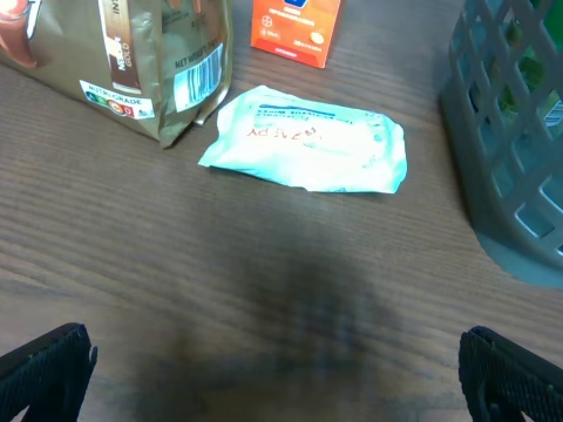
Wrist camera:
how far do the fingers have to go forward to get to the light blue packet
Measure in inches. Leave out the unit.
6.2
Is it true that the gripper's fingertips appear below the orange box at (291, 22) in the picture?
yes
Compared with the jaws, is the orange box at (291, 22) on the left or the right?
right
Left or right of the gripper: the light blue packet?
right
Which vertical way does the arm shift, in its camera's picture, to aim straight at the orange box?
up
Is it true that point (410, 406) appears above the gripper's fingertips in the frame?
no
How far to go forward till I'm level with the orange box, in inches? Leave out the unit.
10.5
